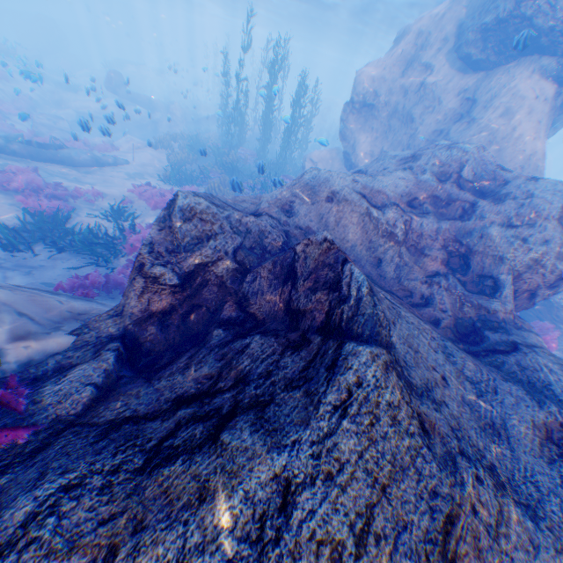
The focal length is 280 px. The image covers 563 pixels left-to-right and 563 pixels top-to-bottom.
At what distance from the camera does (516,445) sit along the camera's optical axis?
3.28 meters

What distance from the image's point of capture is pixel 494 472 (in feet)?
9.39

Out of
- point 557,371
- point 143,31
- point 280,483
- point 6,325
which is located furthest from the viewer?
point 143,31

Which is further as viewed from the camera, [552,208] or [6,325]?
[552,208]

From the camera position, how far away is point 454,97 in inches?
505

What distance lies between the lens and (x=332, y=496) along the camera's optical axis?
2.05 m

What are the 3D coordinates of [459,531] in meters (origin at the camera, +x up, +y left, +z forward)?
(-1.94, -1.38, 2.18)

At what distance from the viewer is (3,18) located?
4641cm

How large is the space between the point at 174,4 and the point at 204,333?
71049 mm

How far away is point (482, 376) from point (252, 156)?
1787cm

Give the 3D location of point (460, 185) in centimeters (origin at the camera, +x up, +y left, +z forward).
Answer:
(281, -522, 820)

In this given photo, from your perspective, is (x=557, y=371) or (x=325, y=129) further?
(x=325, y=129)

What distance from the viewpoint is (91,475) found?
2146 millimetres

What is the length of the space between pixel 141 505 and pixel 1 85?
32057 mm

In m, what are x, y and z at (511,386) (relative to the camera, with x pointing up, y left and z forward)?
(-1.50, -3.27, 4.00)

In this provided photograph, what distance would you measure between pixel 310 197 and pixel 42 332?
5.81 m

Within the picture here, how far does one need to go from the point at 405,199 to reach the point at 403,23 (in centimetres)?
3007

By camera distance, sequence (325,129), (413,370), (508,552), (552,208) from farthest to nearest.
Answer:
1. (325,129)
2. (552,208)
3. (413,370)
4. (508,552)

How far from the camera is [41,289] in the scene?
5.34 meters

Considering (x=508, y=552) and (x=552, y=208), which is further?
(x=552, y=208)

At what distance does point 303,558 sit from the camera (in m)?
1.84

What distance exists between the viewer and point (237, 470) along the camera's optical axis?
212cm

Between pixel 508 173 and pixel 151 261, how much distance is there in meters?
9.92
